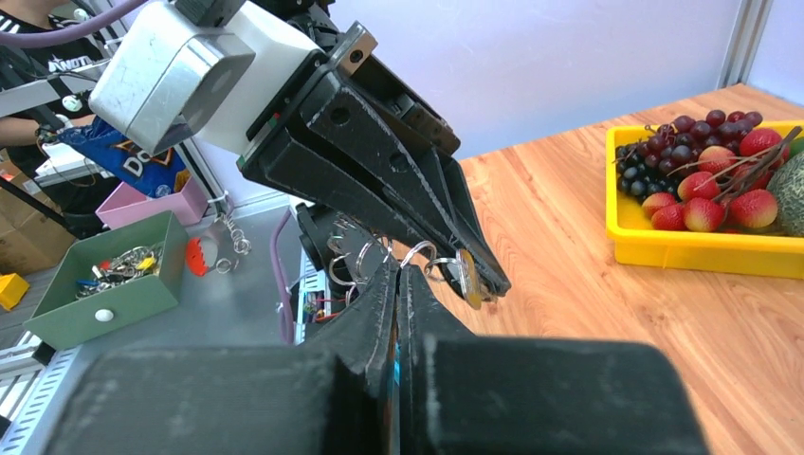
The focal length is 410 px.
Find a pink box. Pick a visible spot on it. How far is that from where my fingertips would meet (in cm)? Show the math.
Where the fingertips would meet: at (381, 274), depth ~ 14.9 cm
Pink box: at (126, 208), depth ~ 74.2 cm
Ahead = object depth - fingertip depth = 74.2 - 14.9 = 59.3 cm
Right of the fingertips ~ -49.4 cm
Down from the fingertips ~ -5.0 cm
Straight-line distance = sqrt(ahead**2 + right**2 + down**2) = sqrt(59.3**2 + (-49.4)**2 + (-5.0)**2) = 77.3 cm
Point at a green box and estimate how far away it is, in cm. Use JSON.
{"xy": [63, 322], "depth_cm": 56.8}
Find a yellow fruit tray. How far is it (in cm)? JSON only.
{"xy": [732, 253], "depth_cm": 42.7}
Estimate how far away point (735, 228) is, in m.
0.452
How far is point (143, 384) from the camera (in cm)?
3.3
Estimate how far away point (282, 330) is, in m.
0.530
